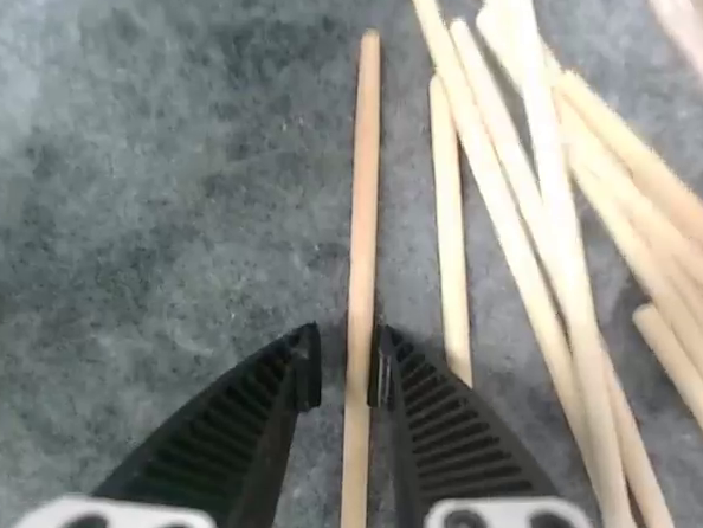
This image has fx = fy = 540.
i need the depth for the spot at pixel <115, 264>
In inches, please. No need to be exact.
5
Using depth, how far is the spot at pixel <600, 469> from the spot at pixel <114, 60> (inches)? No need to be exact.
6
How far away from the viewer does the spot at pixel <645, 329> sit (inches)? No need to be exact.
5
The spot at pixel <675, 418> is how far from the camera (inches)? No need to be exact.
5
In this picture, how far from the camera is the spot at pixel <114, 60> (inches)? No need to be exact.
5
How far is the spot at pixel <600, 469> from where the picture was taken (inches)? No need to be exact.
5
distance from camera to the spot at pixel <526, 300> (inches)? No need to be exact.
5
How far is it from the spot at pixel <526, 300> over to the spot at pixel <675, 418> (inches)? No need to be exact.
2
